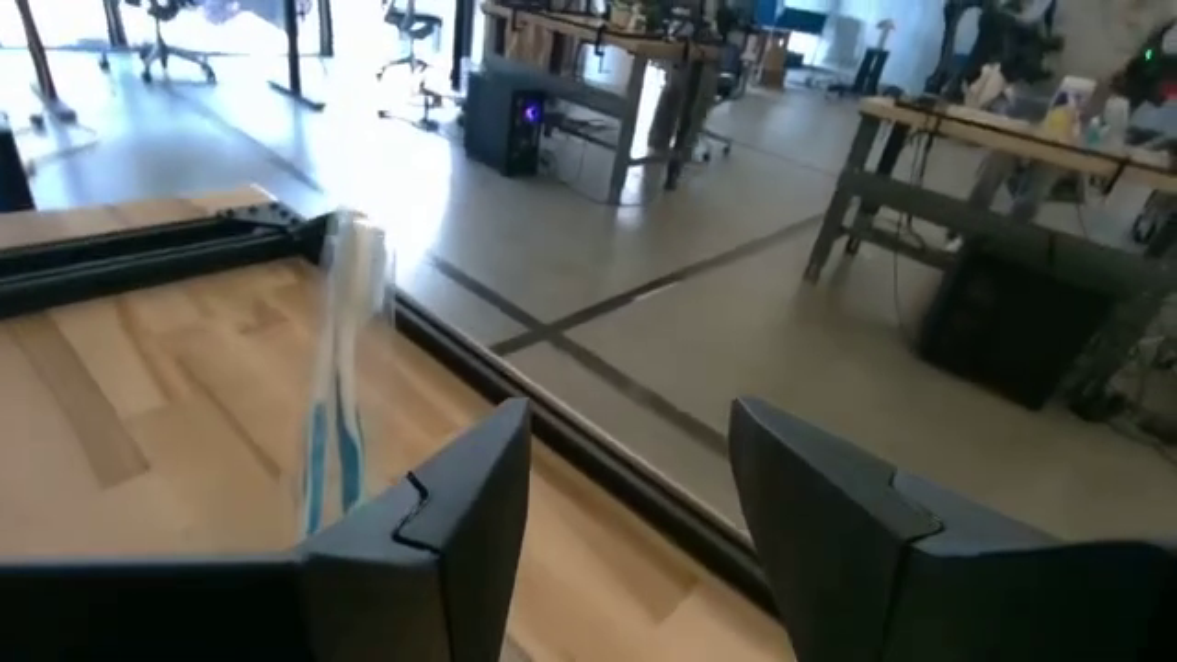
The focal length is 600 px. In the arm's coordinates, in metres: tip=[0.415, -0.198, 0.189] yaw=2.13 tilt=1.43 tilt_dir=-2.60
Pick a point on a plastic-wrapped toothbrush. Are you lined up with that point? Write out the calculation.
Plastic-wrapped toothbrush: at (354, 251)
Where the gripper would land if lowered straight down: below the image
Gap right in the image ~ -0.088 m
Gap up in the image ~ 0.101 m
Image right, in the arm's axes = (cos(yaw), sin(yaw)) = (cos(2.13), sin(2.13)) = (-0.531, 0.848)
Image up, in the arm's axes = (-sin(yaw), cos(yaw)) = (-0.848, -0.531)
Move = gap right * image right + gap up * image up = -0.088 * (-0.531, 0.848) + 0.101 * (-0.848, -0.531) = (-0.039, -0.128) m
Goal = tip + move = (0.415, -0.198) + (-0.039, -0.128) = (0.376, -0.326) m
Length of the move = sqrt((-0.039)**2 + (-0.128)**2) = 0.134 m
Lined up (within 0.02 m)? 0.134 >= 0.02, so no
